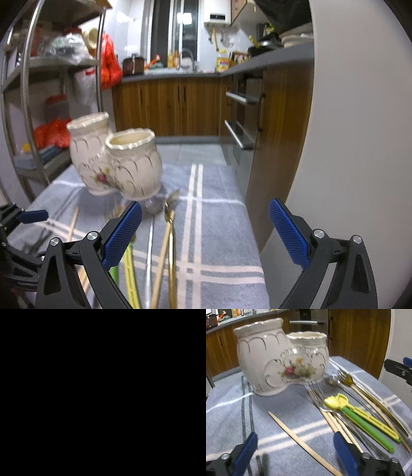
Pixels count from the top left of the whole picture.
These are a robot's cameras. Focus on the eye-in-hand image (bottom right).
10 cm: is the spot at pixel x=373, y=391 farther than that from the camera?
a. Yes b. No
a
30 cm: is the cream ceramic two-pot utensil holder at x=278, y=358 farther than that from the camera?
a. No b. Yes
a
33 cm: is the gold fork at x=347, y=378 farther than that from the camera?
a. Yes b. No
b
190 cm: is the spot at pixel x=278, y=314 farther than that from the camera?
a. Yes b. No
b
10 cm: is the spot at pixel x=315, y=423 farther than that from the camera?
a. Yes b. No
a
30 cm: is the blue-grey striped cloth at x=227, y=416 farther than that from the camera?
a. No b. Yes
a
